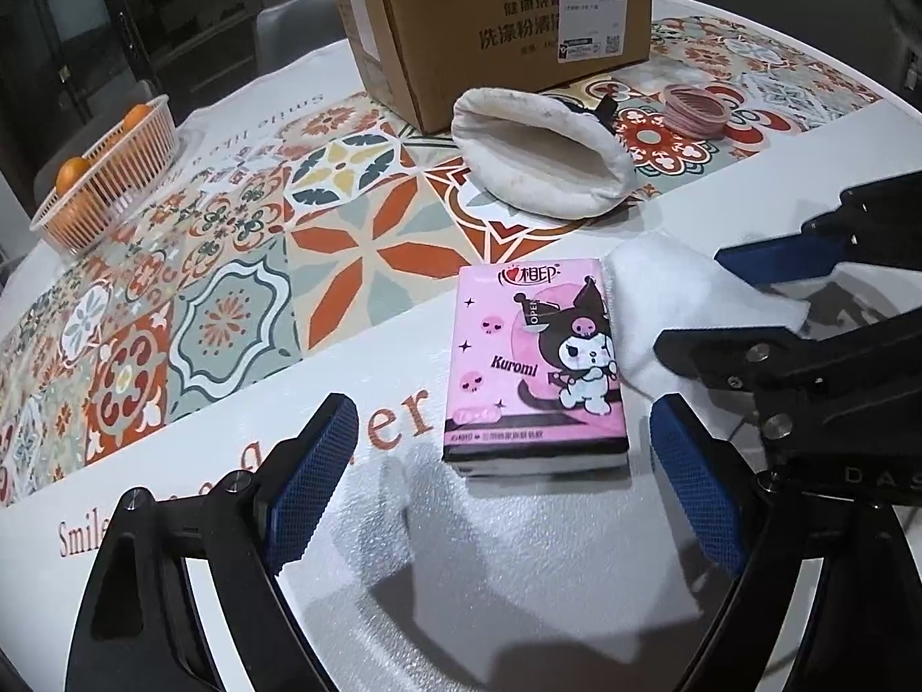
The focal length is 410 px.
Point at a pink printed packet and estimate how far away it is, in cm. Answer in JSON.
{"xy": [536, 404], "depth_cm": 10.9}
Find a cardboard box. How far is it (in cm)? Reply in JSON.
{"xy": [450, 3], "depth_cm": 20.3}
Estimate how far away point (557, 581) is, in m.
0.099
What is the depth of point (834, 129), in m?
0.235
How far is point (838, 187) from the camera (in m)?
0.191
